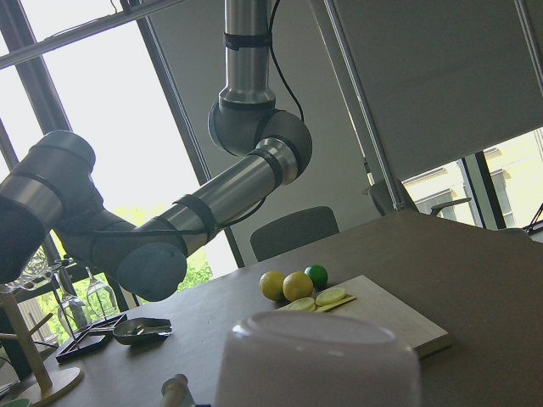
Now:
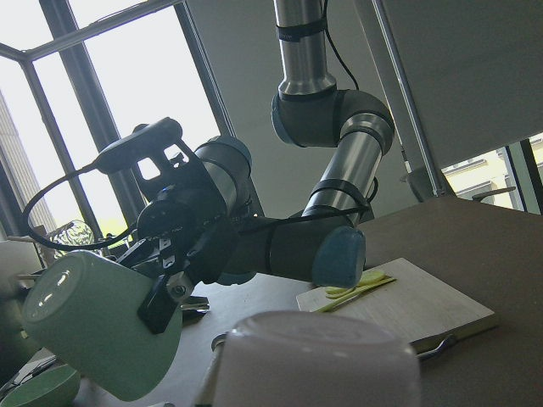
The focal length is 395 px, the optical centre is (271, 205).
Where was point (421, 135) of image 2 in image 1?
[380, 151]
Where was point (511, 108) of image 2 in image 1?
[465, 123]
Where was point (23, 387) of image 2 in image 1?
out of view
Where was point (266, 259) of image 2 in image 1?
moved
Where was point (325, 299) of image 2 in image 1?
hidden
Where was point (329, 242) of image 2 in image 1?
moved
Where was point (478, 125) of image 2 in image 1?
[435, 138]
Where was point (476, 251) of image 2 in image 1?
[432, 268]
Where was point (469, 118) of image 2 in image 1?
[427, 132]
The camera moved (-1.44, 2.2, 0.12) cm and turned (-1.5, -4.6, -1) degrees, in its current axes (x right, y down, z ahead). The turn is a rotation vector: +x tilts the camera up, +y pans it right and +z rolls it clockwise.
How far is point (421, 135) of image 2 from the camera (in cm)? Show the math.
Same point in image 1: (380, 151)
Lens distortion: small
With the camera's turn undone = (380, 151) rotated by (1.5, 4.6, 1) degrees = (417, 141)
Disparity in y = 141 − 135 = 6 px, too small to triangulate
Estimated depth ≈ 128.3 cm
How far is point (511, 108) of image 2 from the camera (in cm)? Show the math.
Same point in image 1: (465, 123)
Lens distortion: small
With the camera's turn undone = (465, 123) rotated by (1.5, 4.6, 1) degrees = (509, 112)
Disparity in y = 112 − 108 = 4 px, too small to triangulate
Estimated depth ≈ 245.5 cm
